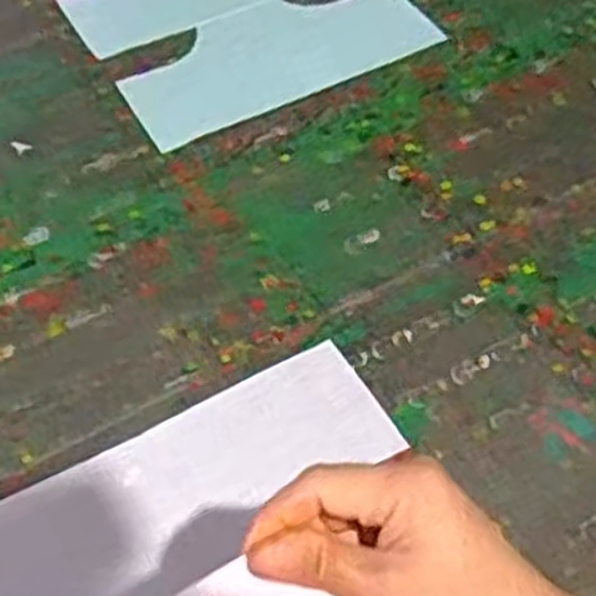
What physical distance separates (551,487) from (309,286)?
9.78 inches

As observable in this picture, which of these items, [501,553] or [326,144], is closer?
[501,553]

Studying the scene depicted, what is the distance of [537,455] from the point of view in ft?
2.122

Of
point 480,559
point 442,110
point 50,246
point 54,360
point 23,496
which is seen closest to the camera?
point 480,559

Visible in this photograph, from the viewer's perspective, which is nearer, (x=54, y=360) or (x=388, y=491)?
(x=388, y=491)

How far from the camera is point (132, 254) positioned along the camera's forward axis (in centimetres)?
78.6

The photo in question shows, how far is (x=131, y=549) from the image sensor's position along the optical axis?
0.615 meters

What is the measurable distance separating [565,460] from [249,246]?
0.310 metres

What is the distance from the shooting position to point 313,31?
981 millimetres

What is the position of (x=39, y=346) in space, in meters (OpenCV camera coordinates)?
(-0.199, 0.038, 0.735)

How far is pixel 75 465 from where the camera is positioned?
655 mm

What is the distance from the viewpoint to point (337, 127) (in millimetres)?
871

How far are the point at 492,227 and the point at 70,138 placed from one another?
39.3 centimetres

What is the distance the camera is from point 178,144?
0.878m

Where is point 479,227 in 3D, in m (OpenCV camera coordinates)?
(0.151, -0.058, 0.784)

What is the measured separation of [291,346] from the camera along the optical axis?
2.370ft

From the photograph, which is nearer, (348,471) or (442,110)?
(348,471)

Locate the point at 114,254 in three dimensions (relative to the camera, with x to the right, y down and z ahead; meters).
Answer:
(-0.151, -0.035, 0.789)

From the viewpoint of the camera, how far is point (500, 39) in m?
0.938

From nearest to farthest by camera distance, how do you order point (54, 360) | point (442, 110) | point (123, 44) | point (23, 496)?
point (23, 496) < point (54, 360) < point (442, 110) < point (123, 44)

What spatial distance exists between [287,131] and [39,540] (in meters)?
0.436

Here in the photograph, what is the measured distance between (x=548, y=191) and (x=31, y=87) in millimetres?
502

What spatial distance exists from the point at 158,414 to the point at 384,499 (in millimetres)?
361
